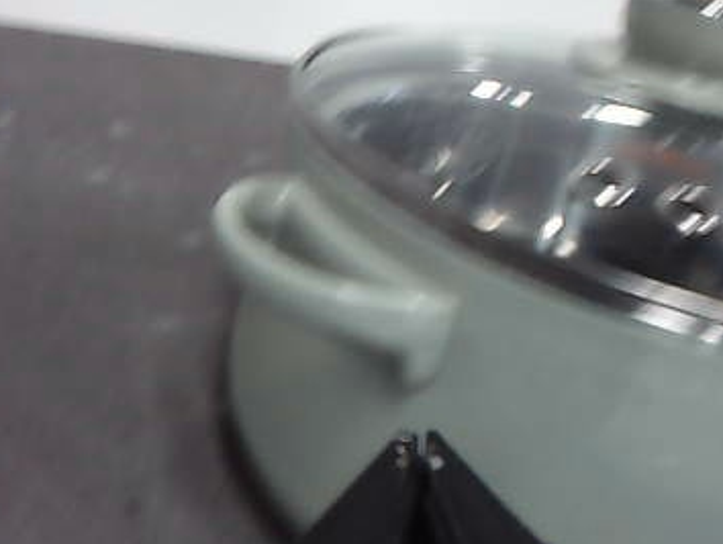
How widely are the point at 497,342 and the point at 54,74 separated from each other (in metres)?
0.504

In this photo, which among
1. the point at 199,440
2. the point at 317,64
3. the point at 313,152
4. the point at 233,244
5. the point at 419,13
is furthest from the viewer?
the point at 419,13

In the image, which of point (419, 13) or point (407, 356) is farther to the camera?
point (419, 13)

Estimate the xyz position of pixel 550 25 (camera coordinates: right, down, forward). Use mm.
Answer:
(179, -233, 869)

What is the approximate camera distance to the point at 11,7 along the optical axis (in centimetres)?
72.4

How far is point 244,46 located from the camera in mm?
794

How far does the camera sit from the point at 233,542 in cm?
30.9

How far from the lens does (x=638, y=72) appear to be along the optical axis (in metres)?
0.276

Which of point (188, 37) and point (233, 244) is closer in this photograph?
point (233, 244)

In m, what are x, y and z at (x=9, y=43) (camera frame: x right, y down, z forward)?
(-0.248, -0.161, 0.676)

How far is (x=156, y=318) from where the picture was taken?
0.413m

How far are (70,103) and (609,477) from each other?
0.477 metres

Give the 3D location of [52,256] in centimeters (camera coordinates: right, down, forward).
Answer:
(-14.2, -0.7, 43.8)

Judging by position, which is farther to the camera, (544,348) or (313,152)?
(313,152)

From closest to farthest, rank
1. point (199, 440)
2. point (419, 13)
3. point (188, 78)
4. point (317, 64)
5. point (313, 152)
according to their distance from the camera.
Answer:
point (313, 152), point (317, 64), point (199, 440), point (188, 78), point (419, 13)

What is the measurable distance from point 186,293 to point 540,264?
24.9cm

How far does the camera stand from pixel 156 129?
0.598m

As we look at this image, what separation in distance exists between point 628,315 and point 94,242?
0.310m

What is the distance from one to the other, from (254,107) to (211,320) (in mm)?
288

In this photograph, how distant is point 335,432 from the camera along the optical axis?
26.9 centimetres

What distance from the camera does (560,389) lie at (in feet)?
0.738

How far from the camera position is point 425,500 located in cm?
10.9

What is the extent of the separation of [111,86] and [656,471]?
0.518 meters
